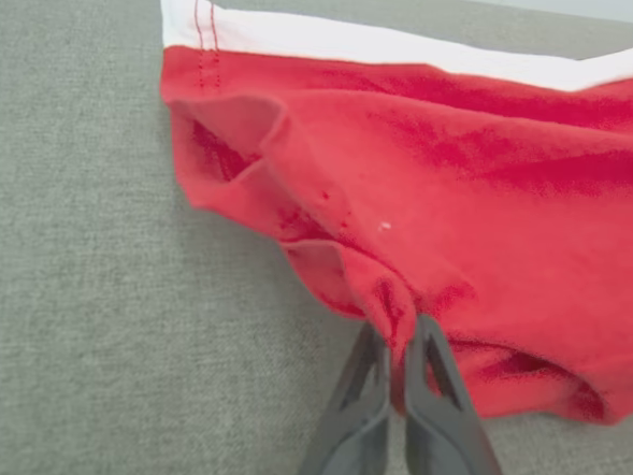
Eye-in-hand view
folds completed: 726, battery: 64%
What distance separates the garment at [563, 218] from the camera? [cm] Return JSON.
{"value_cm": 14.4}
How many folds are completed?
726 folds have been completed.
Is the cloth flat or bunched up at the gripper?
The cloth is bunched up where the gripper holds it.
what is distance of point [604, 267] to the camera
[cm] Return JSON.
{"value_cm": 13.1}
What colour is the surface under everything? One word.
Grey
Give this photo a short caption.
Gripper pinching red and white fabric
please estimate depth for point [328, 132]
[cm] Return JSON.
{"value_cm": 15.5}
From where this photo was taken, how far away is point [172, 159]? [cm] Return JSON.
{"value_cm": 16.4}
